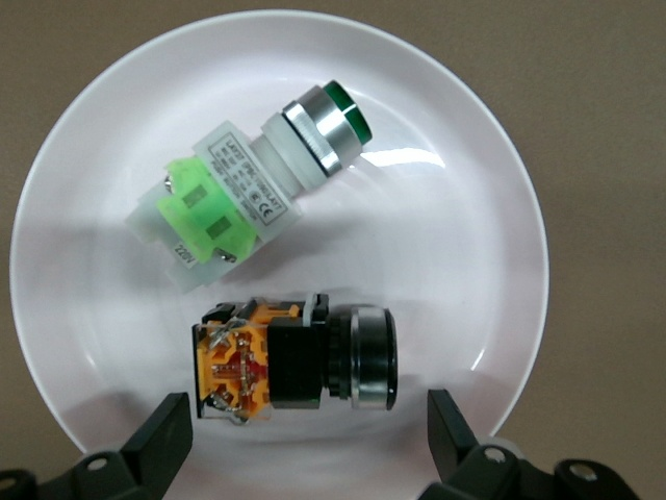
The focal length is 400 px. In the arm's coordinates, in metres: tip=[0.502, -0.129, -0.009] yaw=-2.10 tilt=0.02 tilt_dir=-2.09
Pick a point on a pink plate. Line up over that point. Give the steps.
Pink plate: pixel (468, 177)
Spot straight below the gripper: (308, 398)
Gap right in the image ~ 0.060 m
Gap up in the image ~ 0.087 m
Image right, in the arm's axes = (cos(yaw), sin(yaw)) = (cos(-2.10), sin(-2.10)) = (-0.505, -0.863)
Image up, in the arm's axes = (-sin(yaw), cos(yaw)) = (0.863, -0.505)
Move = gap right * image right + gap up * image up = 0.060 * (-0.505, -0.863) + 0.087 * (0.863, -0.505) = (0.045, -0.096) m
Target = tip + move = (0.502, -0.129) + (0.045, -0.096) = (0.547, -0.225) m
Length of the move = sqrt(0.045**2 + (-0.096)**2) = 0.106 m
Already lined up (within 0.02 m)? 0.106 >= 0.02, so no
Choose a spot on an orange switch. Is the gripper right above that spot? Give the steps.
Orange switch: pixel (297, 359)
Spot straight below the gripper: (308, 398)
Gap right in the image ~ -0.001 m
Gap up in the image ~ 0.028 m
Image right, in the arm's axes = (cos(yaw), sin(yaw)) = (cos(-2.10), sin(-2.10)) = (-0.505, -0.863)
Image up, in the arm's axes = (-sin(yaw), cos(yaw)) = (0.863, -0.505)
Move = gap right * image right + gap up * image up = -0.001 * (-0.505, -0.863) + 0.028 * (0.863, -0.505) = (0.025, -0.013) m
Target = tip + move = (0.502, -0.129) + (0.025, -0.013) = (0.527, -0.142) m
Length of the move = sqrt(0.025**2 + (-0.013)**2) = 0.028 m
Lined up (within 0.02 m)? 0.028 >= 0.02, so no
